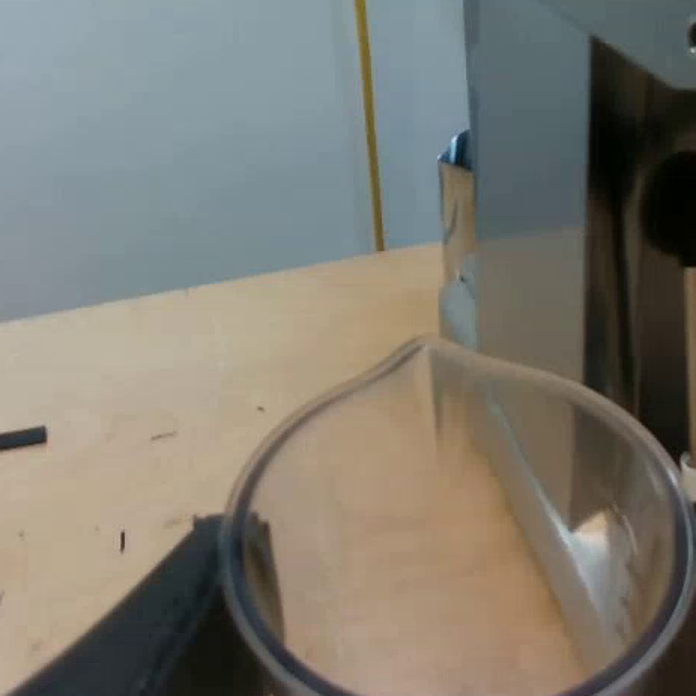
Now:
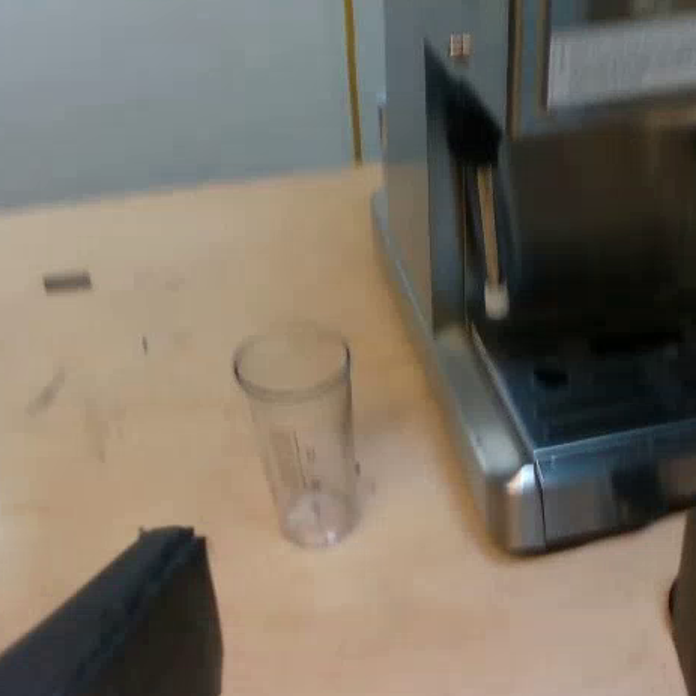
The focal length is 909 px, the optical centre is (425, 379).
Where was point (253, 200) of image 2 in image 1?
[268, 307]
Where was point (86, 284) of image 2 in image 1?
[40, 442]
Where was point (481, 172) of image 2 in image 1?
[691, 272]
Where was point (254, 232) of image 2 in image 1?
[273, 352]
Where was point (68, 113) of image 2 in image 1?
[38, 204]
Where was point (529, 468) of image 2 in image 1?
out of view
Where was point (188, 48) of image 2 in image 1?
[178, 121]
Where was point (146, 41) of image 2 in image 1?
[128, 115]
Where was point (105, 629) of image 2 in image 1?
on the gripper
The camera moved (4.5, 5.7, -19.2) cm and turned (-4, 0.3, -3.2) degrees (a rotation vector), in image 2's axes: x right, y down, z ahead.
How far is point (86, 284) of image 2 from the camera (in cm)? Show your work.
In image 1: (40, 442)
Lens distortion: small
Corrected for the turn = (40, 442) rotated by (4, -0.3, 3.2) degrees = (34, 357)
Disparity in y = 357 - 284 = 73 px
Pixels from centre = 357 - 379 = -22 px
Depth = (focal length × move down - pixels from centre × move ahead) / disparity = (909 × 5.7 - (-22) × (-19.2)) / 73 = (5181.3 - 422.4) / 73 = 4758.9 / 73 = 65.2 cm
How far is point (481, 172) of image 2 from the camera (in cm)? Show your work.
In image 1: (691, 272)
Lens distortion: small
Corrected for the turn = (691, 272) rotated by (4, -0.3, 3.2) degrees = (696, 222)
Disparity in x = 696 - 481 = 215 px
Pixels from centre = 696 - 425 = 271 px
Depth = (focal length × move right - pixels from centre × move ahead) / disparity = (909 × 4.5 - 271 × (-19.2)) / 215 = (4090.5 - (-5203.2)) / 215 = 9293.7 / 215 = 43.2 cm
